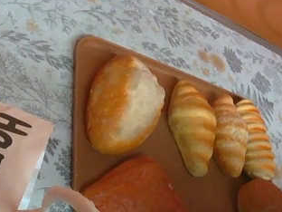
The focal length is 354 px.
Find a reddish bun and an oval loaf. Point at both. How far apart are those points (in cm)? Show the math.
Reddish bun: pixel (135, 192), depth ≈ 39.4 cm
Oval loaf: pixel (125, 104), depth ≈ 41.1 cm
Difference across the image ≈ 9.9 cm
Depth difference = 41.1 − 39.4 = 1.7 cm
Distance = √(difference across the image² + depth difference²) = √(9.9² + 1.7²) = 10.0 cm
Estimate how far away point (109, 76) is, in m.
0.434
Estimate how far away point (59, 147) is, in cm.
40.5
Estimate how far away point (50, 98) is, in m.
0.426
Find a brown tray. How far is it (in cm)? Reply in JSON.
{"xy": [90, 59], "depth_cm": 48.3}
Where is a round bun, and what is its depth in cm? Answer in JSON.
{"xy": [263, 209], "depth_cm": 50.8}
